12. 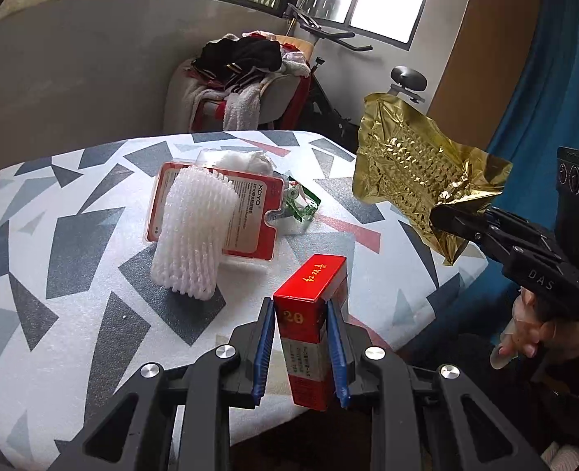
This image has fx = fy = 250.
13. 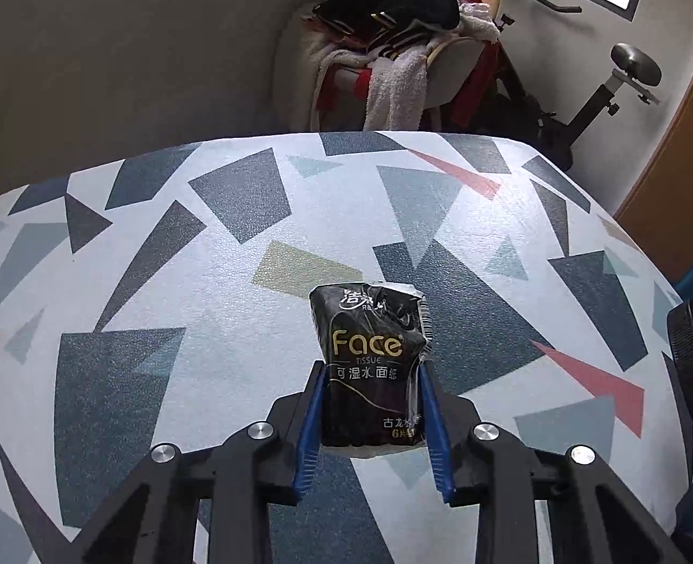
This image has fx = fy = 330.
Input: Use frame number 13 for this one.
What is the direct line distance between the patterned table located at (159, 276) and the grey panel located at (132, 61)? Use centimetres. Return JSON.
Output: {"estimate_cm": 84.4}
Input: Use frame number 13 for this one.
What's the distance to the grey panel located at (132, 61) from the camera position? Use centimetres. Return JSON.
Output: {"estimate_cm": 61.8}
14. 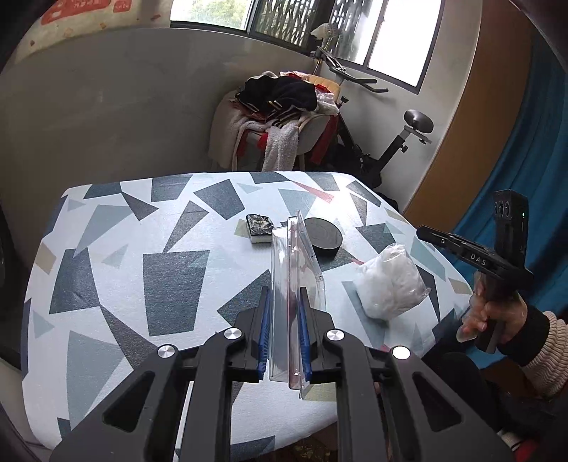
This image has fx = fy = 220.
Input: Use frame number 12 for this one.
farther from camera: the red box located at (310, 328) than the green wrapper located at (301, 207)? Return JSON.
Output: {"estimate": false}
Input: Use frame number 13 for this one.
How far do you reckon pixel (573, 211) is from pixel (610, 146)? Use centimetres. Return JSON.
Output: {"estimate_cm": 106.9}
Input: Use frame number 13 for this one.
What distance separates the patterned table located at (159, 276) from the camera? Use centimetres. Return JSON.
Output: {"estimate_cm": 23.7}
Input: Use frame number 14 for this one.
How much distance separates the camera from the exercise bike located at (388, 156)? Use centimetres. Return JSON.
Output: {"estimate_cm": 122.0}
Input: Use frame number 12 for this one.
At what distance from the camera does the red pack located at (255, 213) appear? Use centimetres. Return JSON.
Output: {"estimate_cm": 29.0}
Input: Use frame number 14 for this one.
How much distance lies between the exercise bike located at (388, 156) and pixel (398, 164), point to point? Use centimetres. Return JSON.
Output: {"estimate_cm": 24.0}
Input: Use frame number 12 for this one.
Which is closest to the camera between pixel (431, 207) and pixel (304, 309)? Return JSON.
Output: {"estimate": "pixel (304, 309)"}
